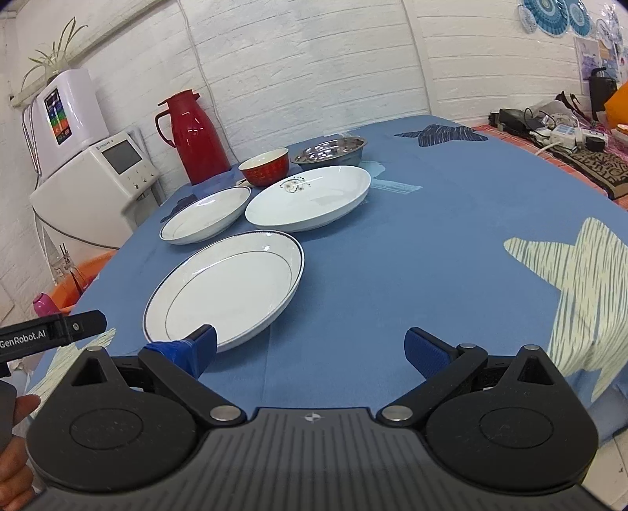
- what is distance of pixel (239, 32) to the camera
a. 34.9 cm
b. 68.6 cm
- b. 68.6 cm
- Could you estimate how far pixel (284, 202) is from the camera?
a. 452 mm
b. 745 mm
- a. 452 mm
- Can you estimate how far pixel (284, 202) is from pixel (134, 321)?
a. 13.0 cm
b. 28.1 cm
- b. 28.1 cm
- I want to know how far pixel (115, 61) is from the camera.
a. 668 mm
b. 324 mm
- a. 668 mm
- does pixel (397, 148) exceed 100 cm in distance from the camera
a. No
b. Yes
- a. No
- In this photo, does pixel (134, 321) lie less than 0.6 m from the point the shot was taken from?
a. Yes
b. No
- a. Yes
